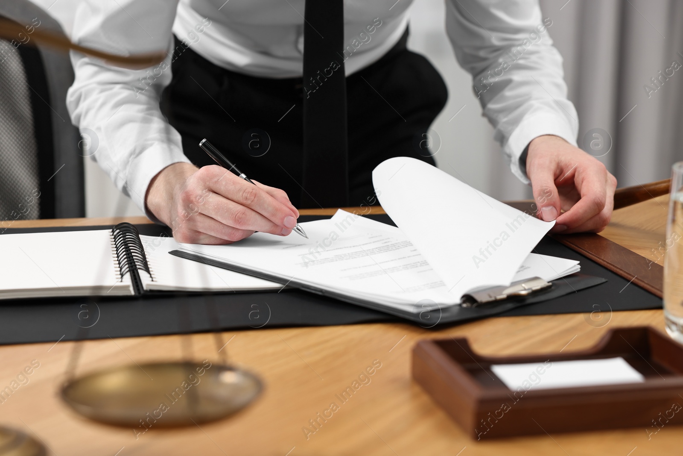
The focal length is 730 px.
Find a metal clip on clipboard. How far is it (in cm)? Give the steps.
Pixel: (505, 292)
Edge pixels: (460, 302), (551, 283)
Span in pixels = √((551 − 460)² + (302 − 283)²) = 93 px
Real span ≈ 6.9 cm
Depth = focal length × real span ÷ span in pixels = 730 × 6.9 ÷ 93 = 54.2 cm
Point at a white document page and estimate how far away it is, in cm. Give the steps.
Pixel: (341, 260)
Edge pixels: (179, 245), (458, 301)
Span in pixels = √((458 − 179)² + (301 − 245)²) = 285 px
Real span ≈ 23.9 cm
Depth = focal length × real span ÷ span in pixels = 730 × 23.9 ÷ 285 = 61.2 cm
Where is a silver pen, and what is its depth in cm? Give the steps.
Pixel: (234, 169)
Edge pixels: (201, 141), (307, 236)
Span in pixels = √((307 − 201)² + (236 − 141)²) = 142 px
Real span ≈ 14.4 cm
Depth = focal length × real span ÷ span in pixels = 730 × 14.4 ÷ 142 = 74.0 cm
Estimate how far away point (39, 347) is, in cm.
49.4
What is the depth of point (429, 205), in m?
0.62
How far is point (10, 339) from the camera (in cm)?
49.8
